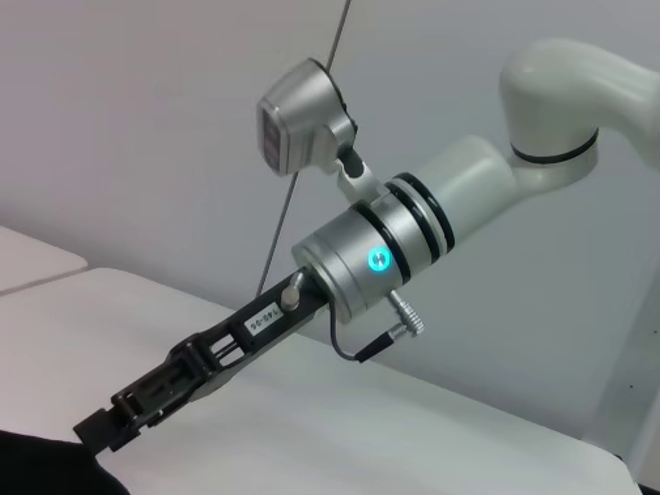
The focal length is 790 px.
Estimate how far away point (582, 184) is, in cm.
79.0
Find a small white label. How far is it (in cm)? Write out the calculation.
Position in the image: (263, 320)
Endpoints: (249, 329), (278, 309)
Apparent span = √((278 − 249)² + (329 − 309)²) = 35 px
Actual span ≈ 2.1 cm
Distance = focal length × actual span ÷ apparent span = 790 × 2.1 ÷ 35 = 47.4 cm
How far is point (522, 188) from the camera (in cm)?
53.0
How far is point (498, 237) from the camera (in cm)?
81.1
